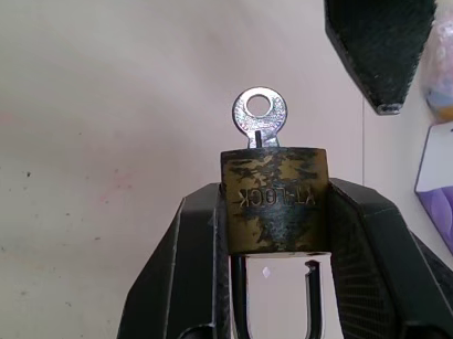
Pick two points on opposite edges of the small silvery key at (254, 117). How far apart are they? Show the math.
Physical size ≈ 1.3 cm
Opposite edges: (233, 117), (286, 117)
Size in pixels = 286 - 233 = 53 px
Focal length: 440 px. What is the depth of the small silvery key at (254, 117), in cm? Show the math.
Distance = focal length · physical size / size in pixels = 440 · 1.3 / 53 = 10.8 cm
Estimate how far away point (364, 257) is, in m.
0.070
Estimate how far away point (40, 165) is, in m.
0.152
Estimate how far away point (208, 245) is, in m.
0.073
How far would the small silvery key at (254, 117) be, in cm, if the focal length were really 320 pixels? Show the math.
Distance = focal length · physical size / size in pixels = 320 · 1.3 / 53 = 7.8 cm
